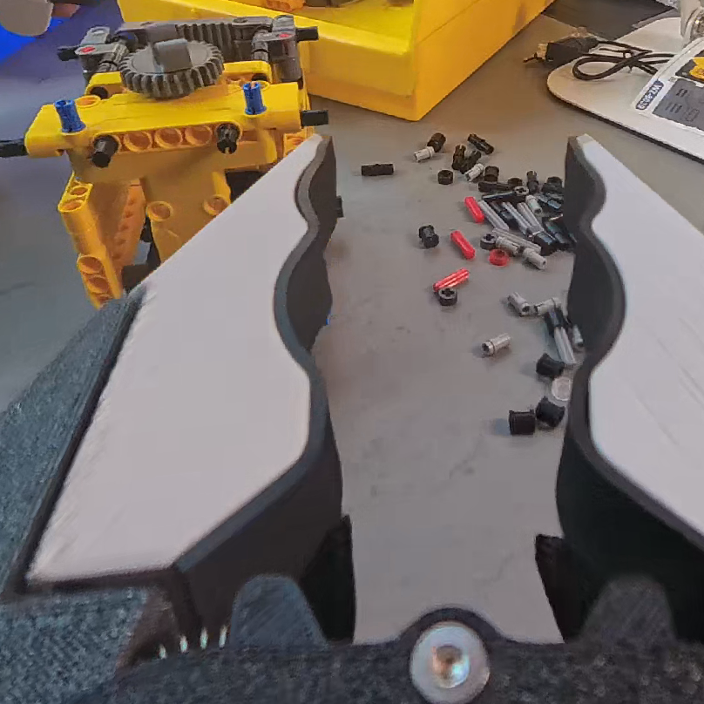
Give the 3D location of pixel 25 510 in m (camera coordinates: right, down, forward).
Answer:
(-0.029, 0.013, 0.076)

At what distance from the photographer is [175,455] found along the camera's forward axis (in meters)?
0.078

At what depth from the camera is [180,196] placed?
0.210 meters

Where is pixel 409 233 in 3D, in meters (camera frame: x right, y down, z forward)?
(0.028, -0.055, 0.306)

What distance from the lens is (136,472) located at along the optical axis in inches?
3.05

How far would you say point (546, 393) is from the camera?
241 millimetres

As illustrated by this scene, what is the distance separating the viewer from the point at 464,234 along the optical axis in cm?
30.1

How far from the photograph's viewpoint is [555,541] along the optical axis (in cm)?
20.5

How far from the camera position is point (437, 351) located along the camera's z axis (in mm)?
258

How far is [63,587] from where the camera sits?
0.070 metres

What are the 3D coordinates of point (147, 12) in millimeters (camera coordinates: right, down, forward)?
(-117, -201, 400)

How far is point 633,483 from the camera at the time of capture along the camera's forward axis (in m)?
0.069

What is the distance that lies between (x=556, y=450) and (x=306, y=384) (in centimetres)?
16.1
